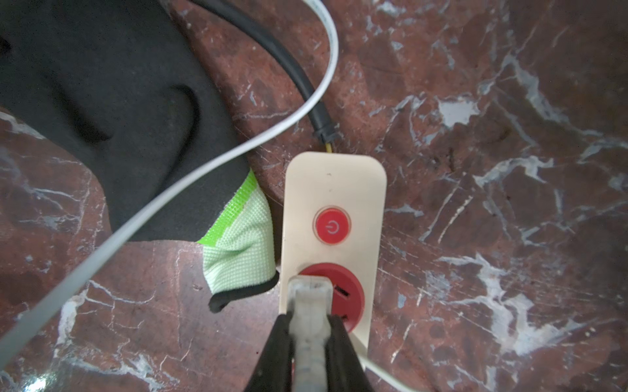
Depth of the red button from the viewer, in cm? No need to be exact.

10

